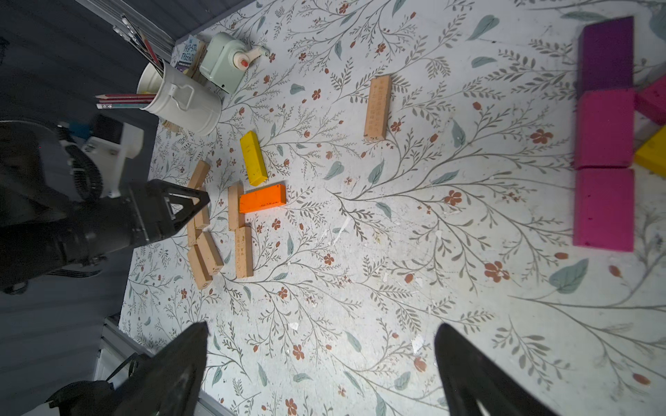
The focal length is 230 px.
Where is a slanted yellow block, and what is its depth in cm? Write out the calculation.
Location: (257, 175)
Edges: (247, 133), (259, 184)
Apparent span = sqrt((259 - 247)^2 + (184 - 133)^2) = 52 px
Actual span ≈ 9.3 cm
Distance from the camera = focal length * actual span / apparent span = 230 * 9.3 / 52 = 41.1 cm
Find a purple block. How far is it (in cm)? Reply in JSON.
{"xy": [597, 33], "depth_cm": 20.3}
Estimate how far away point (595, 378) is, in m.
0.182
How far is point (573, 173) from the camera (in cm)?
20.7
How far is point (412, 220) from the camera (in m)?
0.268
